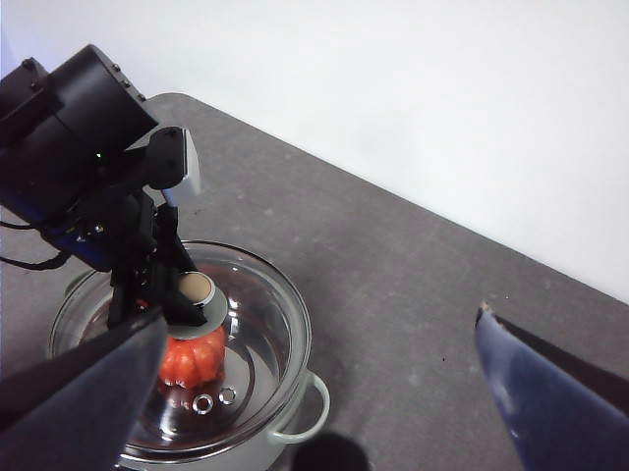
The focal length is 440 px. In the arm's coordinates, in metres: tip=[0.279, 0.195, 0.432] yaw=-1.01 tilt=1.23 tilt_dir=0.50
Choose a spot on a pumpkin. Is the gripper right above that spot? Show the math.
Pumpkin: pixel (194, 358)
Spot straight below the gripper: below the picture
Error right in the picture ≈ -0.077 m
Error up in the picture ≈ 0.173 m
Picture right, in the arm's axes = (cos(yaw), sin(yaw)) = (cos(-1.01), sin(-1.01)) = (0.532, -0.847)
Picture up, in the arm's axes = (-sin(yaw), cos(yaw)) = (0.847, 0.532)
Move = error right × picture right + error up × picture up = -0.077 × (0.532, -0.847) + 0.173 × (0.847, 0.532) = (0.106, 0.157) m
New position = tip + move = (0.279, 0.195) + (0.106, 0.157) = (0.385, 0.352) m
Length of the move = √(0.106² + 0.157²) = 0.189 m
Lined up (within 0.02 m)? 0.189 ≥ 0.02, so no
